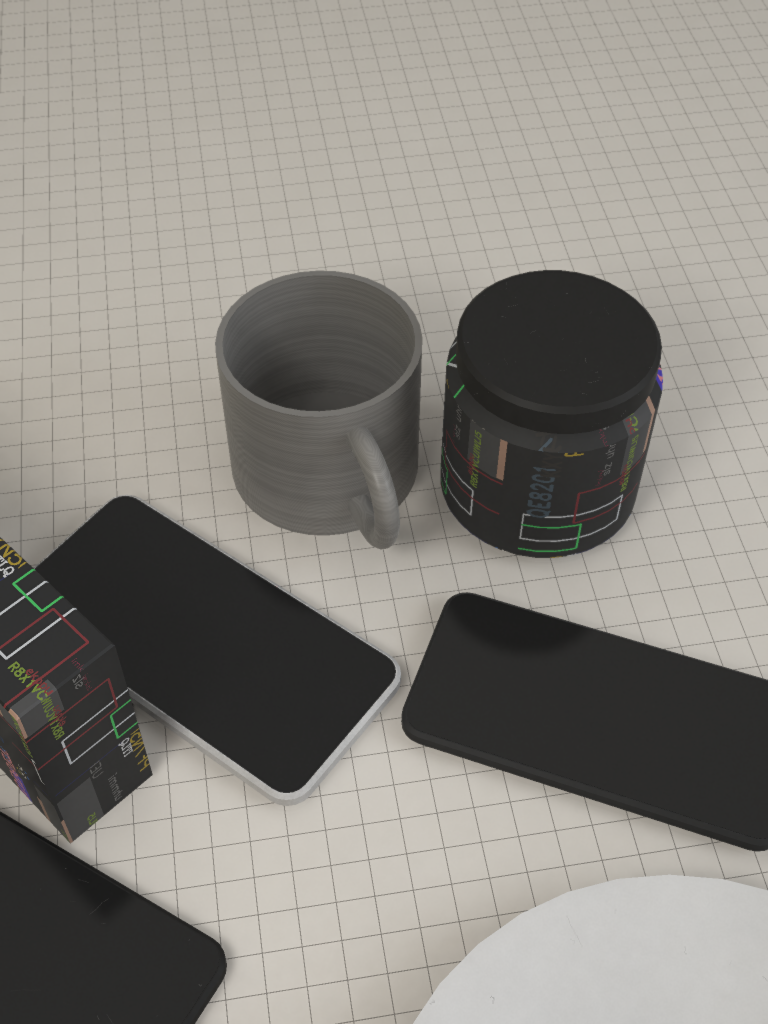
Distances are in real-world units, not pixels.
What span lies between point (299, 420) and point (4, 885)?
202 mm

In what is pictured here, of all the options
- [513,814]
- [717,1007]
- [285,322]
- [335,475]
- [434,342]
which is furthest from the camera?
[434,342]

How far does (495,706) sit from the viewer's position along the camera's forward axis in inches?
20.13

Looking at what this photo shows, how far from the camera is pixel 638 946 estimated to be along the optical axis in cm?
44.9

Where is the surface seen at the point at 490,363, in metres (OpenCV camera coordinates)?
(0.041, -0.057, 0.506)

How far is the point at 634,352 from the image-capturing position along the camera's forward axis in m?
0.510

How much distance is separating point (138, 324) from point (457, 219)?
0.180 meters

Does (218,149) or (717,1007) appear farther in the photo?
(218,149)

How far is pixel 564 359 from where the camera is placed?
1.666ft

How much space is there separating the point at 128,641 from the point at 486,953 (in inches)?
7.43

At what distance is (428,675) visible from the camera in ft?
1.706

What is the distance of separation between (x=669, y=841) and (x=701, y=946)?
0.046 m

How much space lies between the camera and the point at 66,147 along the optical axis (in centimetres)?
74.2

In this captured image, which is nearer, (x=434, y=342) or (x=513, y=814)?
(x=513, y=814)

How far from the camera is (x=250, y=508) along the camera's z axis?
58.2cm

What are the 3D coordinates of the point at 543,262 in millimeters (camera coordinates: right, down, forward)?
(83, -129, 683)

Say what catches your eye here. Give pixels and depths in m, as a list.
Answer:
- phone [222,648]: 0.527 m
- mug [322,368]: 0.608 m

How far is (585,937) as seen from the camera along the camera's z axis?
44.8 cm
